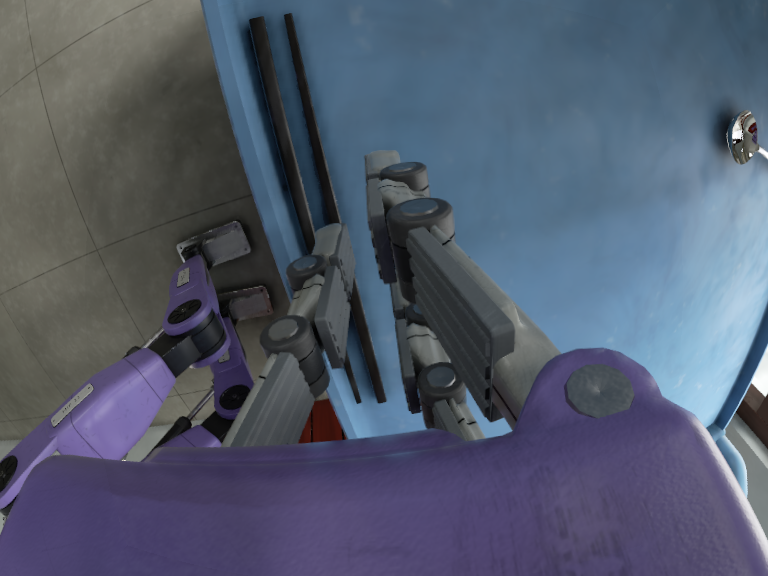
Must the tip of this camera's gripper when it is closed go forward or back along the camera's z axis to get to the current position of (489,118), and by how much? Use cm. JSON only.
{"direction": "forward", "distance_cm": 3.3}

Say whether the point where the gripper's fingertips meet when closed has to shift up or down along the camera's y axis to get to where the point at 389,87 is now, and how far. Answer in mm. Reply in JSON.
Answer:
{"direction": "up", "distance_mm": 87}

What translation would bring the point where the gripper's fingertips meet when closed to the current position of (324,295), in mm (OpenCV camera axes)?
(-11, 12, -34)

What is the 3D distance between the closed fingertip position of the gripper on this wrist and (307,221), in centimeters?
5.7

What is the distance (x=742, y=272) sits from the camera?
272mm

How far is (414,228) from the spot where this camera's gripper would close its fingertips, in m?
0.071

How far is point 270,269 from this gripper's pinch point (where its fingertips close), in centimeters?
96.9

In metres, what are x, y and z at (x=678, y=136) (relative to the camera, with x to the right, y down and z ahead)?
(0.206, -0.106, 0.195)

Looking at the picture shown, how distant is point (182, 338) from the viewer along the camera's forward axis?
54.1cm

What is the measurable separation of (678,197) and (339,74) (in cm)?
25.0

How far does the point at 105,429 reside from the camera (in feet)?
1.337

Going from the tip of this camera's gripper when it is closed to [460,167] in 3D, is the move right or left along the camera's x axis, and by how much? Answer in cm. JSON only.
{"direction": "right", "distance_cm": 4.7}

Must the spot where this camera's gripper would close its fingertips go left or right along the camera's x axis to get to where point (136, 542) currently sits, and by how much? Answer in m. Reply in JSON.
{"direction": "left", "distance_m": 0.016}

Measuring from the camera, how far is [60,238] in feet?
2.919

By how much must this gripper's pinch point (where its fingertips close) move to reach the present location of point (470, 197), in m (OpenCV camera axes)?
(0.054, -0.039, 0.054)

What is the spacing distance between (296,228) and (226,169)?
848mm

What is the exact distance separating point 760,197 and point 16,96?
159.6cm

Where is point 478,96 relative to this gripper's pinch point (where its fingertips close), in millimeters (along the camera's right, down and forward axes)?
(55, -88, 27)

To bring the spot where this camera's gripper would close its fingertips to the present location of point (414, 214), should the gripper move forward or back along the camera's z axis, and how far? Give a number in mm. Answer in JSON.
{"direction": "back", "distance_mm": 68}

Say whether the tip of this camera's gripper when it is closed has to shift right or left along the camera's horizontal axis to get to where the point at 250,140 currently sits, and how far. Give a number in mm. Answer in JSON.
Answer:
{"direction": "left", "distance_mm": 51}
